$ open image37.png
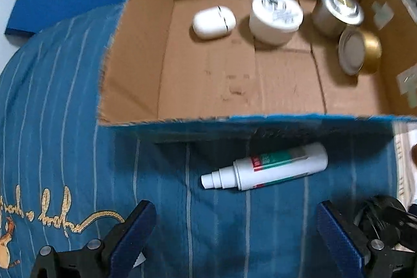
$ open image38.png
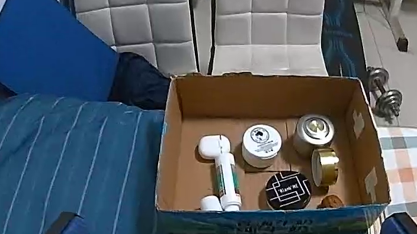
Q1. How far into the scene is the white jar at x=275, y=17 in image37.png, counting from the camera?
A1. Approximately 0.199 m

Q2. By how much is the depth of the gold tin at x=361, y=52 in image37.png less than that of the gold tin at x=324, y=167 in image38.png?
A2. 0.371 m

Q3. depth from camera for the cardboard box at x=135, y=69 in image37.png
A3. Approximately 0.160 m

